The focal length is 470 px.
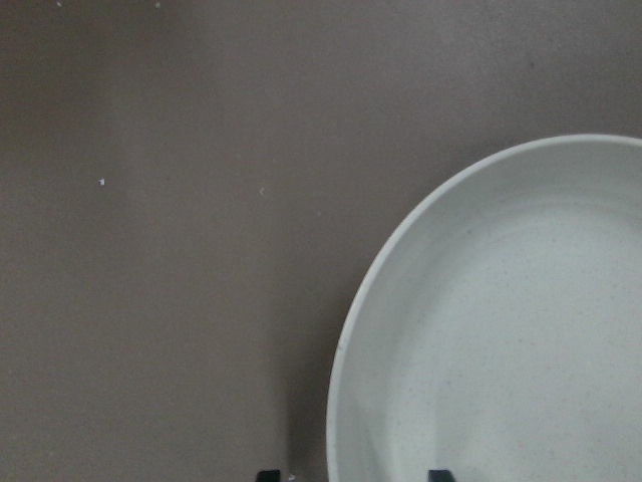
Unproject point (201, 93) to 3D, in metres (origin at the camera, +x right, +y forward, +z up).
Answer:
(-0.048, 0.186, 0.060)

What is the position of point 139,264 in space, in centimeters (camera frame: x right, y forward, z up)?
(-6.7, 17.3, -0.8)

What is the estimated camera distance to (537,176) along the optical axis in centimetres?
17.1

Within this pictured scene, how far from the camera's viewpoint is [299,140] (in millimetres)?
186

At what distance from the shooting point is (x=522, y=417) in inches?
6.68

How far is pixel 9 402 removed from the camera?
16.2cm

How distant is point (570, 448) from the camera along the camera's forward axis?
16.9cm

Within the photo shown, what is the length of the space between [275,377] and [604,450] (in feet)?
0.405

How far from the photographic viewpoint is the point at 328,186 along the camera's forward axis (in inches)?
7.24

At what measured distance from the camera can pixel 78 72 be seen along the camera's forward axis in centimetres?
18.4

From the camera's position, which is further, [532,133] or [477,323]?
[532,133]

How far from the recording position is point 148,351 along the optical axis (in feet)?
0.552

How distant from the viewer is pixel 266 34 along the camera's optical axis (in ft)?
0.633

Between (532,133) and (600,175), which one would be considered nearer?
(600,175)

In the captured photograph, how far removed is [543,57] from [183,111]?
0.154 m

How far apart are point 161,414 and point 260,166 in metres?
0.098

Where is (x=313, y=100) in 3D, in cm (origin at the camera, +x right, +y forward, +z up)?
(-0.3, 19.0, 5.8)

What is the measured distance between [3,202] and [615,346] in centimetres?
23.7

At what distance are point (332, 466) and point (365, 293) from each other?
54 mm

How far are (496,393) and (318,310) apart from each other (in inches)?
2.81

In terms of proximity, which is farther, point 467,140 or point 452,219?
point 467,140
